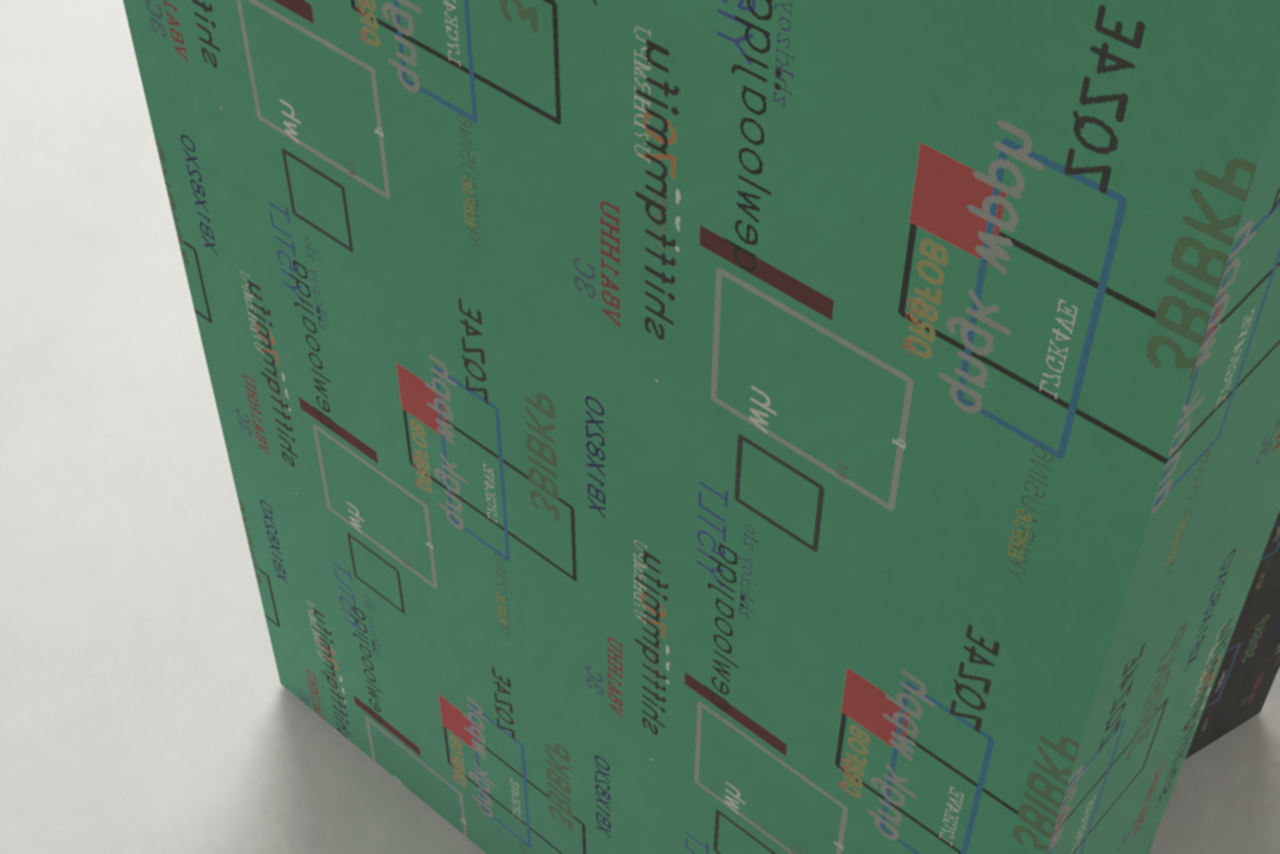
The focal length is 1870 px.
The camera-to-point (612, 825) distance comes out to 36.1 cm.
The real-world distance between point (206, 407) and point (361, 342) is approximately 20.7 cm.
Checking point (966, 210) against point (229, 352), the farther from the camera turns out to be point (229, 352).
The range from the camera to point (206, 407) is 51.5 cm.
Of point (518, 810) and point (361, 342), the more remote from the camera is point (518, 810).
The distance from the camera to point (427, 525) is 34.3 cm.
